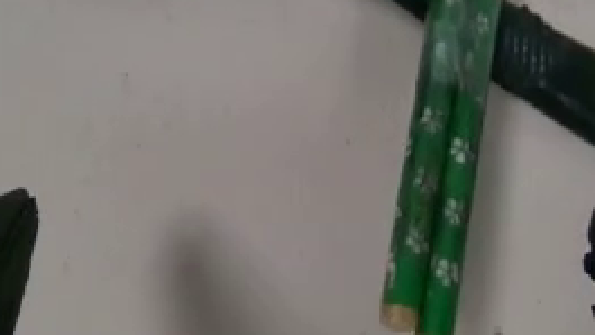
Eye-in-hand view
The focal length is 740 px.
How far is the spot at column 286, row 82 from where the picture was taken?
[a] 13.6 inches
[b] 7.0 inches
b
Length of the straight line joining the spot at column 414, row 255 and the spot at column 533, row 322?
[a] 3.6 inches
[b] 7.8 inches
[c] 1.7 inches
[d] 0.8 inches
c
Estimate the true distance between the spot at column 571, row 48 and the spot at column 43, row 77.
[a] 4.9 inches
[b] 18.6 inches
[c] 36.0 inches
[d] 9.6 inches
a
